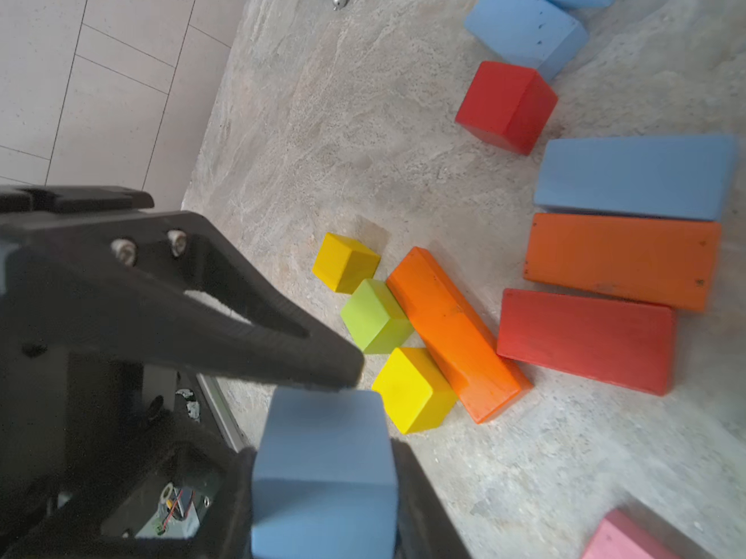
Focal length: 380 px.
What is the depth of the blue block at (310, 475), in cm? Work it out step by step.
True size ≈ 2.8 cm
Edge pixels: (253, 475), (396, 475)
Size in pixels = 396 - 253 = 143 px
Distance = focal length · true size / size in pixels = 380 · 2.8 / 143 = 7.4 cm
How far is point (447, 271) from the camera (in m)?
0.226
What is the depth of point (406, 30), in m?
0.283
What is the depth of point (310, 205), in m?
0.344
